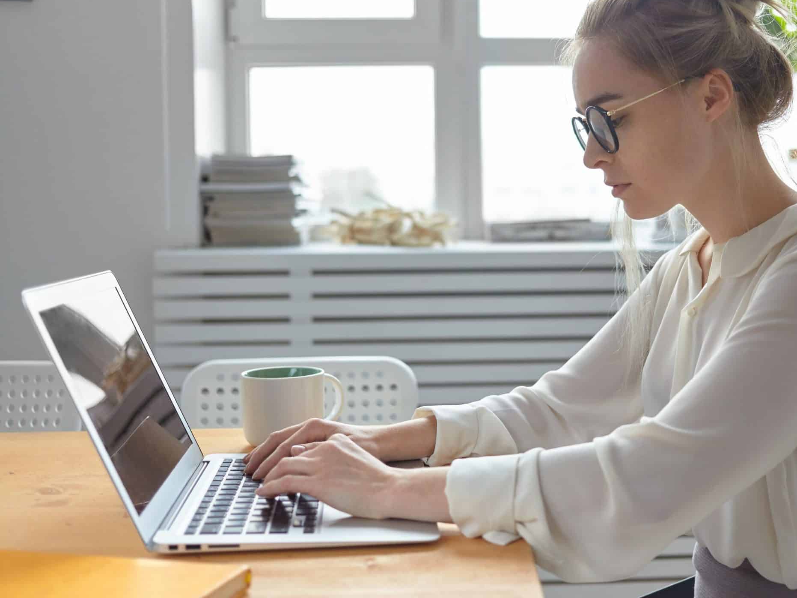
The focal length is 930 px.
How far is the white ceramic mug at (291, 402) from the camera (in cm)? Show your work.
Endpoints: (241, 403), (343, 403)
True size ≈ 12.0 cm
Apparent size = 343 - 241 = 102 px
Distance = focal length × true size / apparent size = 930 × 12.0 / 102 = 109.4 cm
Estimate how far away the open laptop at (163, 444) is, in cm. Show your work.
Endpoints: (26, 289), (357, 544)
True size ≈ 38.5 cm
Apparent size = √((357 - 26)² + (544 - 289)²) = 418 px
Distance = focal length × true size / apparent size = 930 × 38.5 / 418 = 85.7 cm
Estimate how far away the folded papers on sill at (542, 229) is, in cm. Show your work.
Endpoints: (487, 231), (611, 229)
True size ≈ 30.3 cm
Apparent size = √((611 - 487)² + (231 - 229)²) = 124 px
Distance = focal length × true size / apparent size = 930 × 30.3 / 124 = 227.2 cm
